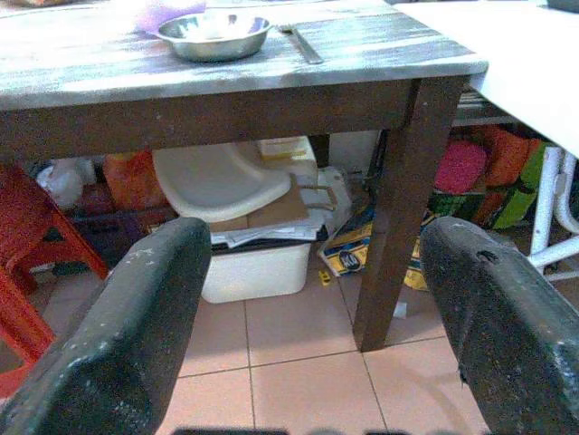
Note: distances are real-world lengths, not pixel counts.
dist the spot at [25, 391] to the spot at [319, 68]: 414 millimeters
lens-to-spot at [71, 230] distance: 824 millimeters
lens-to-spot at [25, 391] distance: 53 millimeters
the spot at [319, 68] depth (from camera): 412 millimeters
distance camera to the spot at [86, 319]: 60 millimeters
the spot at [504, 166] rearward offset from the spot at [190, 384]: 152 millimeters
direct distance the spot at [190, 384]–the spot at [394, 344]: 512 millimeters
